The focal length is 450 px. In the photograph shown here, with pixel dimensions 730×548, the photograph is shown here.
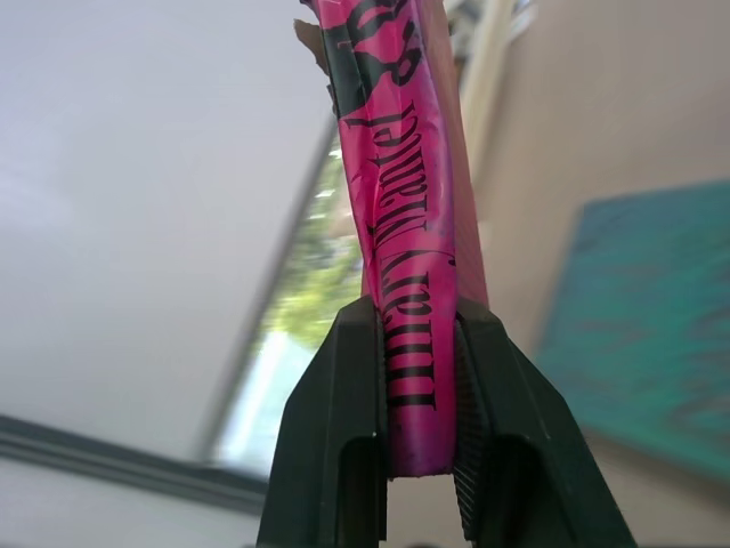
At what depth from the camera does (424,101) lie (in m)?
0.092

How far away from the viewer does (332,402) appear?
6.4 centimetres

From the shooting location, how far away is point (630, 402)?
0.931 ft

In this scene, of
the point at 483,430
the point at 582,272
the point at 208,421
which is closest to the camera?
the point at 483,430

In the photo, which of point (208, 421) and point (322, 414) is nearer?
point (322, 414)

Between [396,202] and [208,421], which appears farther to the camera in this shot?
[208,421]

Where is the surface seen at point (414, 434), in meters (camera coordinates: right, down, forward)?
(0.008, 0.025, 0.072)

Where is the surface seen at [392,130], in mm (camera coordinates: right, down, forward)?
(6, -30, 92)

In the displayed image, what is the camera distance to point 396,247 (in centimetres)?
8.3

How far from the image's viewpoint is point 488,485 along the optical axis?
0.064 metres

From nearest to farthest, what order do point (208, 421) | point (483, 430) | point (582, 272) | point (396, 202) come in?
point (483, 430) → point (396, 202) → point (582, 272) → point (208, 421)

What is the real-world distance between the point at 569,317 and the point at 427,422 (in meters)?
0.317

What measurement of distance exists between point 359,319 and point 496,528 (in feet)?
0.127

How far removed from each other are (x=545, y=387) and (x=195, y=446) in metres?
0.690

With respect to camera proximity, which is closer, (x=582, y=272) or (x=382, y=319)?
(x=382, y=319)

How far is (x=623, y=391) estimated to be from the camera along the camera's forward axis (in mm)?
291

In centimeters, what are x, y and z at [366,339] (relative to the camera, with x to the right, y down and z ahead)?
(0.0, 1.0, 7.4)

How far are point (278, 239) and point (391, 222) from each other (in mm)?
630

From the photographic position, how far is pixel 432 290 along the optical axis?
78mm

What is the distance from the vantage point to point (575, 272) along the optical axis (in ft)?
1.189

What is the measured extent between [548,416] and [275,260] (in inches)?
25.83

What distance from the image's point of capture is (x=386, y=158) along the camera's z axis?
0.091 meters
